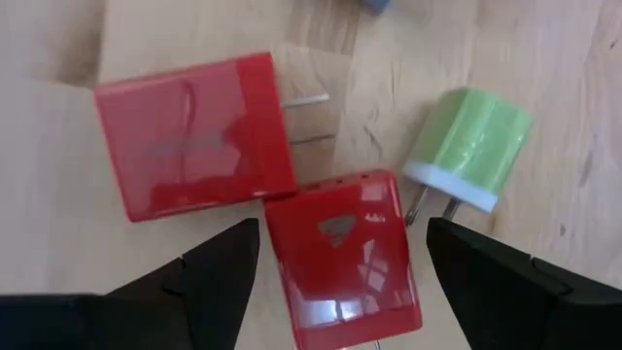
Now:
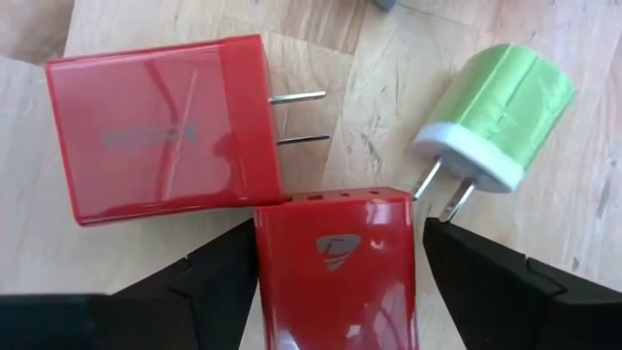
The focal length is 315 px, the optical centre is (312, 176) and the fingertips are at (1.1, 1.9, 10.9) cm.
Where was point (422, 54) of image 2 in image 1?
[413, 50]
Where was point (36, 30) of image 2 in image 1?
[73, 56]
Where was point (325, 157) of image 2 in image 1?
[331, 150]
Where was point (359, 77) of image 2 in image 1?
[357, 76]
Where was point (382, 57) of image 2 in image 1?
[378, 56]
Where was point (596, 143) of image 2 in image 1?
[578, 119]
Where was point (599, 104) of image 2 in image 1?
[579, 84]
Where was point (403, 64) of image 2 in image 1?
[397, 62]
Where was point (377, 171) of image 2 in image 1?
[378, 157]
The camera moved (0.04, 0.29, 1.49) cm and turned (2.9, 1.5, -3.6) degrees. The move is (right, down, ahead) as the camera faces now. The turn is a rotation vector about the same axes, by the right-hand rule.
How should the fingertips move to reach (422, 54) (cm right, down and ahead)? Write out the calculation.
Match in image 1: (413, 50)
Lens distortion: small
Corrected for the turn = (413, 50) rotated by (-2.9, -1.5, 3.6) degrees = (409, 75)
Parallax in y = 75 - 54 = 21 px
Pixels from centre = 75 - 176 = -101 px
Depth = (focal length * move down - pixels from centre * move ahead) / parallax = (315 * 0.29 - (-101) * 1.49) / 21 = (91.35 - (-150.49)) / 21 = 241.84 / 21 = 11.5 cm
Right of the camera = (x - centre x) * depth / focal length = (422 - 312) * 11.5 / 315 = 4.0 cm
Down from the camera = (y - centre y) * depth / focal length = (54 - 176) * 11.5 / 315 = -4.5 cm
Offset = (right, down, depth) - fingertips = (4.0, -4.5, 11.5) - (1.1, 1.9, 10.9) = (2.9, -6.4, 0.6) cm
Would the fingertips close on that exact spot? no
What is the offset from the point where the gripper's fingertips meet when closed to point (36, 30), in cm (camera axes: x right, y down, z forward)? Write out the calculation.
Match in image 1: (73, 56)
Lens distortion: small
Corrected for the turn = (73, 56) rotated by (-2.9, -1.5, 3.6) degrees = (72, 57)
Parallax in x = 72 - 36 = 36 px
Pixels from centre = 72 - 312 = -240 px
Depth = (focal length * move right - pixels from centre * move ahead) / parallax = (315 * 0.04 - (-240) * 1.49) / 36 = (12.6 - (-357.6)) / 36 = 370.2 / 36 = 10.3 cm
Right of the camera = (x - centre x) * depth / focal length = (36 - 312) * 10.3 / 315 = -9.0 cm
Down from the camera = (y - centre y) * depth / focal length = (30 - 176) * 10.3 / 315 = -4.8 cm
Offset = (right, down, depth) - fingertips = (-9.0, -4.8, 10.3) - (1.1, 1.9, 10.9) = (-10.1, -6.7, -0.6) cm
Would the fingertips close on that exact spot? no
